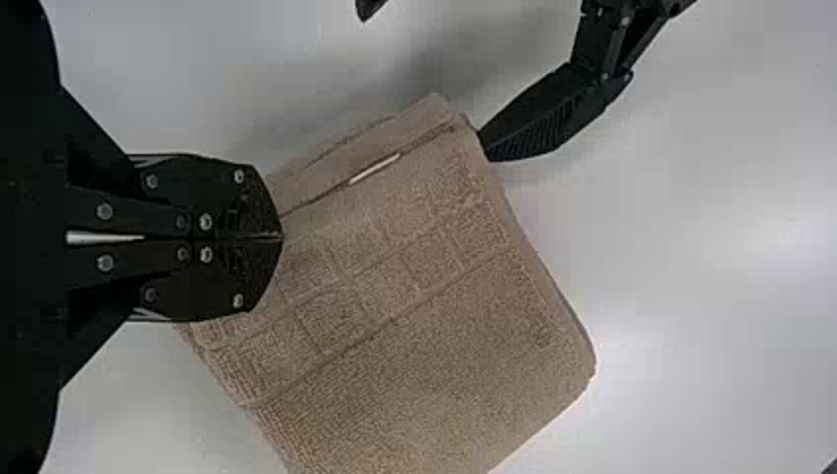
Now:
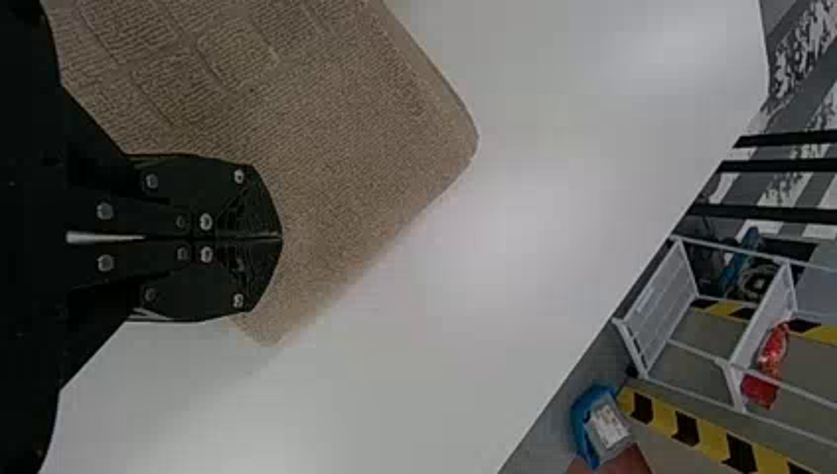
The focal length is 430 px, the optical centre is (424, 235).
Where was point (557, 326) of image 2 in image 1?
out of view
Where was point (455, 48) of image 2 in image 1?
[579, 291]
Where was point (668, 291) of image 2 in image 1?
out of view
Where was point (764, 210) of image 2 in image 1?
out of view
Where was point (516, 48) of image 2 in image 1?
[638, 297]
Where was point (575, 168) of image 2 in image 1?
[674, 423]
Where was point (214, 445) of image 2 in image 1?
out of view
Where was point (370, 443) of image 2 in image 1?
out of view
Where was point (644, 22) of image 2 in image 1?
[776, 285]
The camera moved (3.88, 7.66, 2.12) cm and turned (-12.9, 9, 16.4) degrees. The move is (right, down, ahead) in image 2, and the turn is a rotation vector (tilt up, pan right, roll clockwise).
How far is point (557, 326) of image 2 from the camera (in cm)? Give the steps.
Match in image 1: out of view, so can't triangulate
Depth by eye ≈ 40.8 cm
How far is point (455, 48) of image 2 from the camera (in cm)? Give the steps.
Match in image 1: (579, 291)
Lens distortion: small
Without the rotation = (579, 291) rotated by (12.9, -9, -16.4) degrees = (503, 160)
Shift in y = 160 - 48 = 112 px
Pixels from centre = 160 - 235 = -75 px
Depth = (focal length * move down - pixels from centre * move ahead) / shift = (430 * 7.66 - (-75) * 2.12) / 112 = (3293.8 - (-159)) / 112 = 3452.8 / 112 = 30.8 cm
